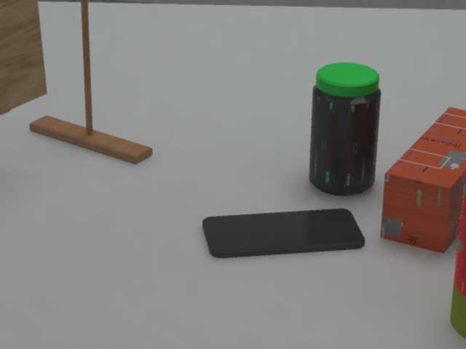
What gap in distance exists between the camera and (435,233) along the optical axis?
1.25 meters

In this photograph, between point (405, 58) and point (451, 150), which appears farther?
point (405, 58)

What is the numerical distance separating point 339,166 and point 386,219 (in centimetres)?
10.0

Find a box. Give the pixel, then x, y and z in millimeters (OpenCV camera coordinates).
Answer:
(428, 187), at (191, 12, 1236)

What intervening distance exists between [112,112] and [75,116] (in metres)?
0.05

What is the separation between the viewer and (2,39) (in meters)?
1.29

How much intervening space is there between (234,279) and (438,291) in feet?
0.63

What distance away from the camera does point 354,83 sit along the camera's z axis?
1.31 m

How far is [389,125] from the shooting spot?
5.050 feet

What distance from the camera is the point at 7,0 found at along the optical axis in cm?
128.6

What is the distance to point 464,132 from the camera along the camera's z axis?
1.34 m

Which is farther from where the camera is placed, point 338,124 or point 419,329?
point 338,124

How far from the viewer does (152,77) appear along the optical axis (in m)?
1.67

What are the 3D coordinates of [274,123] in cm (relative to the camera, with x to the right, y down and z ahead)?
(5.1, -6.1, 153.8)

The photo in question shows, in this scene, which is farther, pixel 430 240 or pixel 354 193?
pixel 354 193

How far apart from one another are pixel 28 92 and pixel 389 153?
42.1 cm

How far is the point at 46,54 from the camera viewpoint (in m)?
1.74

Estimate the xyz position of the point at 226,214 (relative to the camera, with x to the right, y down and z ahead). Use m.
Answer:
(-0.007, 0.042, 1.327)

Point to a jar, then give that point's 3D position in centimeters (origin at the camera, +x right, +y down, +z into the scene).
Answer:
[344,129], at (11.7, -4.8, 132.7)
